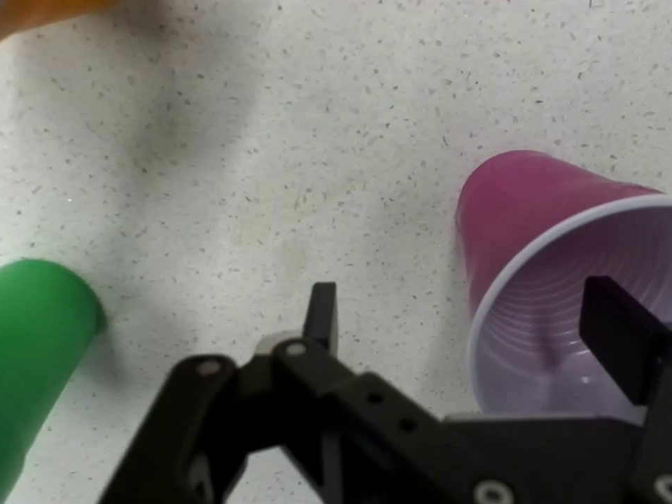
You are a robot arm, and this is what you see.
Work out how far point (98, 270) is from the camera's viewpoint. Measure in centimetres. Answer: 26.6 cm
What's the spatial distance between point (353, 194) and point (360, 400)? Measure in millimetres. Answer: 161 mm
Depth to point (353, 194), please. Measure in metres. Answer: 0.244 m
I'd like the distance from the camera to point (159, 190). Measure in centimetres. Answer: 24.7 cm
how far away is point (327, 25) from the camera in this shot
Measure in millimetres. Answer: 215 mm
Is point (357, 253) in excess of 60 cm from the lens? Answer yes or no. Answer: no
